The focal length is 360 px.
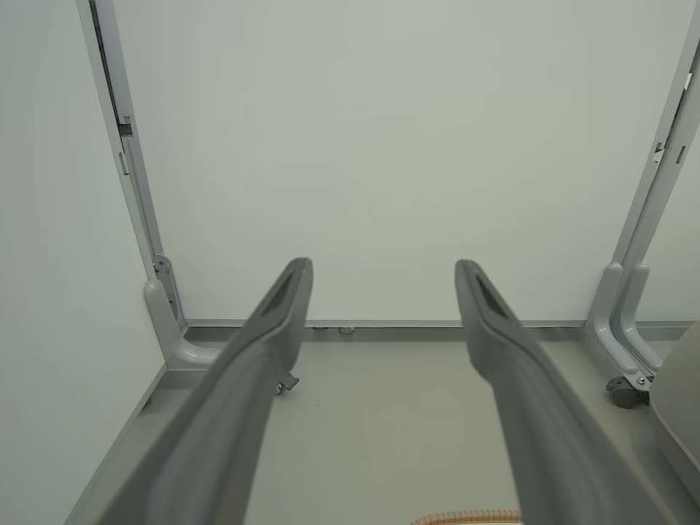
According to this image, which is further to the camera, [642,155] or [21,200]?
[642,155]

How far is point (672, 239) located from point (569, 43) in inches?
19.28

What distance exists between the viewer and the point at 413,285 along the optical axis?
30.29 inches

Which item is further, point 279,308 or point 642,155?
point 642,155

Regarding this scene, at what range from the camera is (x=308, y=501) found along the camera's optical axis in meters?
0.556

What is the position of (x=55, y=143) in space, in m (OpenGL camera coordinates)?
(-0.339, 0.137, -0.416)

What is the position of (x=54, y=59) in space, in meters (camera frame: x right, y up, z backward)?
(-0.337, 0.232, -0.403)

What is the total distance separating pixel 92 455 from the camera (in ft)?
1.648

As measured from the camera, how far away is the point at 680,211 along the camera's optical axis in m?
0.684

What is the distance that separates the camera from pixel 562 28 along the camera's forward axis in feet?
1.779

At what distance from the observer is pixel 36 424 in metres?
0.409

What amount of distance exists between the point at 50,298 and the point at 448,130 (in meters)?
0.622

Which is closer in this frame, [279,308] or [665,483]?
[279,308]

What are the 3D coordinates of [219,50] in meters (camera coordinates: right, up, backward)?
(-0.207, 0.336, -0.563)

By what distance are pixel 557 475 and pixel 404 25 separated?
641 millimetres

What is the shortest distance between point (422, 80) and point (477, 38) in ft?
0.356

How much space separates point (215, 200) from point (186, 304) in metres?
0.255

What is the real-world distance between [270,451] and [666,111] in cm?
94.1

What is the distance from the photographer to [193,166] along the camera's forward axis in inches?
25.62

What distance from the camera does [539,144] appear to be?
0.630 meters

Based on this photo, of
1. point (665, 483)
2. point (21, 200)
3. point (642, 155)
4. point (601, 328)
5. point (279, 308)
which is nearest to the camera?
point (279, 308)

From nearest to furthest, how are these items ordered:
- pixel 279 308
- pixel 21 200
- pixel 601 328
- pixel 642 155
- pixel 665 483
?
1. pixel 279 308
2. pixel 21 200
3. pixel 665 483
4. pixel 642 155
5. pixel 601 328

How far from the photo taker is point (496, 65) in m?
0.570
